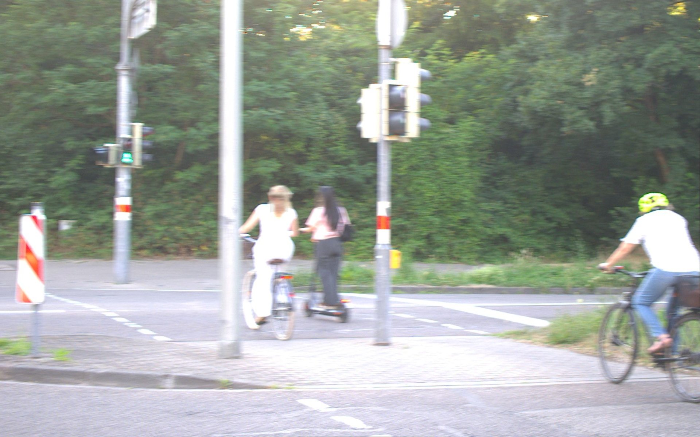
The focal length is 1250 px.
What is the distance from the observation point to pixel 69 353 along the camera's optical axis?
1093 cm

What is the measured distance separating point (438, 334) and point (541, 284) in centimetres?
951

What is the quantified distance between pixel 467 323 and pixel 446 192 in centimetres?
1452

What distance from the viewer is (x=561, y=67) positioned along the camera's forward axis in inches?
1201

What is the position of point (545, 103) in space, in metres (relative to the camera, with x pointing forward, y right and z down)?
(29.48, 4.68, -2.59)

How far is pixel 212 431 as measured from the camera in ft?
27.4

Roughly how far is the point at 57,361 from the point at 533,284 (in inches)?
587

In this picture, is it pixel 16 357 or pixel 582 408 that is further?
pixel 16 357

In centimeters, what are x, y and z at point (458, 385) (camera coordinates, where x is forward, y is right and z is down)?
(1074, 95, 147)

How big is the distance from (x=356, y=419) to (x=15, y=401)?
257 cm

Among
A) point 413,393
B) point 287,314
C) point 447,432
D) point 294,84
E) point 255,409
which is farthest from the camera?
point 294,84

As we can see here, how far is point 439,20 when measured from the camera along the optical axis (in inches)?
1764

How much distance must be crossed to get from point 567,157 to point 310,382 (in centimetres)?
2698

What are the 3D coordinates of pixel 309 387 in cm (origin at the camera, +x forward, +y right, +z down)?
(1036, -32, 143)

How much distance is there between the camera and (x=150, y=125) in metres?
30.3

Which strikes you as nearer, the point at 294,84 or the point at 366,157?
the point at 294,84

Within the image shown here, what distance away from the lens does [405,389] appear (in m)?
10.5

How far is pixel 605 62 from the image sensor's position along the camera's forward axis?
95.8 ft

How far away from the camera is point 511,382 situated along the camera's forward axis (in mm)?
11012

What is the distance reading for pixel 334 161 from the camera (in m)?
31.9

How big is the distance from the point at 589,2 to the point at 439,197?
19.4ft

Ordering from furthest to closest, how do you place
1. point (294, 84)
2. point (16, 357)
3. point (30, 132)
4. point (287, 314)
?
point (30, 132)
point (294, 84)
point (287, 314)
point (16, 357)

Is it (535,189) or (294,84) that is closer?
(294,84)
